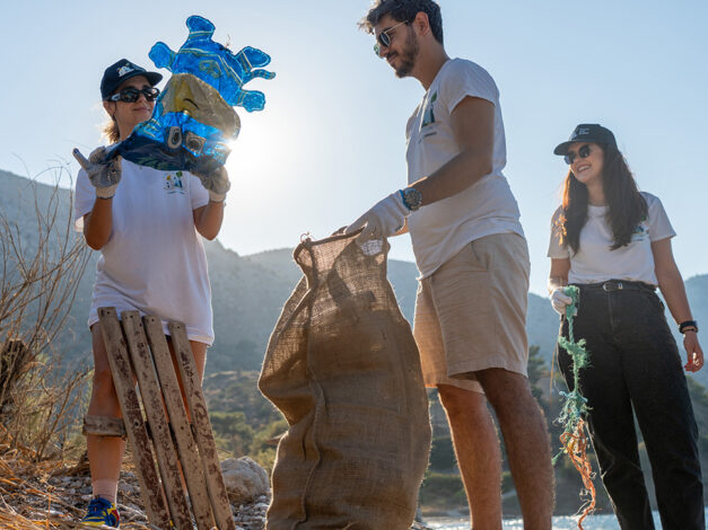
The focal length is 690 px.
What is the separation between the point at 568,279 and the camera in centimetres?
325

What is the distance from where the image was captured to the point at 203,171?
225 cm

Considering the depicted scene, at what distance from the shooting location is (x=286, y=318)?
84.4 inches

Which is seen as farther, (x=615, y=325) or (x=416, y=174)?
(x=615, y=325)

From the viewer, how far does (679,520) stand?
263 cm

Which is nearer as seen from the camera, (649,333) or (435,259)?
(435,259)

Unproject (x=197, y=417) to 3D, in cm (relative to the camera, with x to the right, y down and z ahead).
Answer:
(-54, 53, 237)

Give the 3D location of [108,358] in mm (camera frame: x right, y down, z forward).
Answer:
(-814, 310, 2261)

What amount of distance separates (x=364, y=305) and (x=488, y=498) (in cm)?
78

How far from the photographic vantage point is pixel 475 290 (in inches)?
85.0

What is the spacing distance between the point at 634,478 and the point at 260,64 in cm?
220

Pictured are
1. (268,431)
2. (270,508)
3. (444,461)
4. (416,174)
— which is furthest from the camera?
(444,461)

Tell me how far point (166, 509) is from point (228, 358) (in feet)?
152

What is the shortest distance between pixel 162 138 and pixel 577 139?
2.03 m

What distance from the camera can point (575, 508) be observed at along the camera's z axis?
2242cm

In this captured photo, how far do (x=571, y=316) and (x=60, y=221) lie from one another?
61466 millimetres

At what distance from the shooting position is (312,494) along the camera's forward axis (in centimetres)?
187

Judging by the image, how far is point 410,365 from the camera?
6.70 feet

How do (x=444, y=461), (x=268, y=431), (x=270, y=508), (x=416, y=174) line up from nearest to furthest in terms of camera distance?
(x=270, y=508), (x=416, y=174), (x=268, y=431), (x=444, y=461)

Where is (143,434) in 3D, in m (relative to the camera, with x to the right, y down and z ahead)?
(-0.68, 0.55, 2.22)

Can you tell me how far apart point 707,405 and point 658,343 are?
2825 centimetres

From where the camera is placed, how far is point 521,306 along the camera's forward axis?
217 cm
